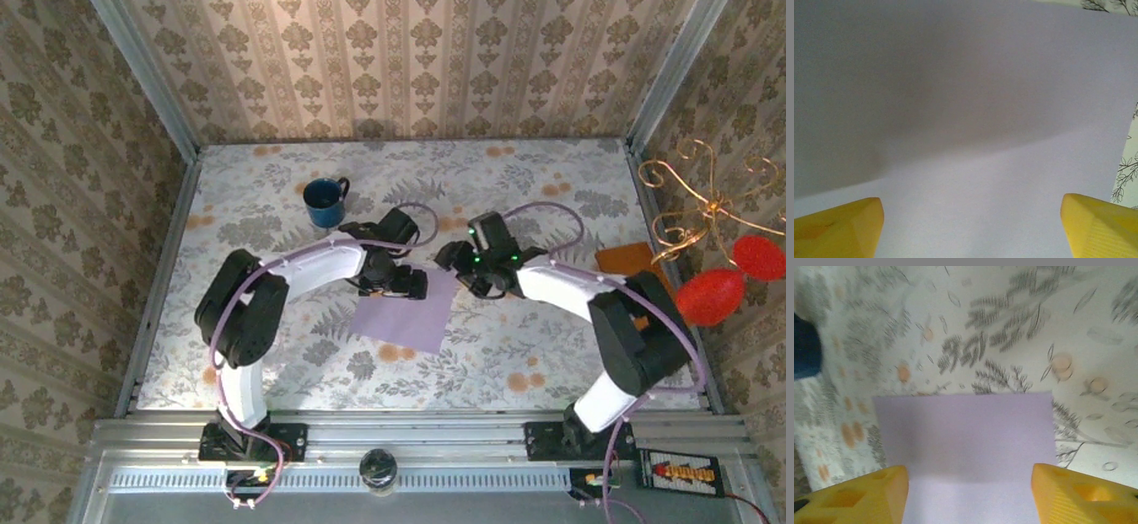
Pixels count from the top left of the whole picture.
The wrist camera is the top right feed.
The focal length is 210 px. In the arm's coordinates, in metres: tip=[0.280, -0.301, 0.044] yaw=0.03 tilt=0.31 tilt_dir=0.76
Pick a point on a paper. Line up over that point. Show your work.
Paper: pixel (966, 107)
Going straight down, the gripper lands at: (960, 177)
Offset right in the picture ≈ 0.004 m
Offset up in the picture ≈ 0.040 m
Picture right, in the arm's axes = (cos(yaw), sin(yaw)) = (cos(0.03), sin(0.03)) = (1.000, 0.030)
Picture up, in the arm's axes = (-sin(yaw), cos(yaw)) = (-0.030, 1.000)
Move = offset right * picture right + offset up * picture up = 0.004 * (1.000, 0.030) + 0.040 * (-0.030, 1.000) = (0.003, 0.040) m
Target = tip + move = (0.280, -0.301) + (0.003, 0.040) = (0.283, -0.261) m
Length of the move = sqrt(0.003^2 + 0.040^2) = 0.040 m
Already lined up (within 0.02 m)? 0.040 >= 0.02, so no
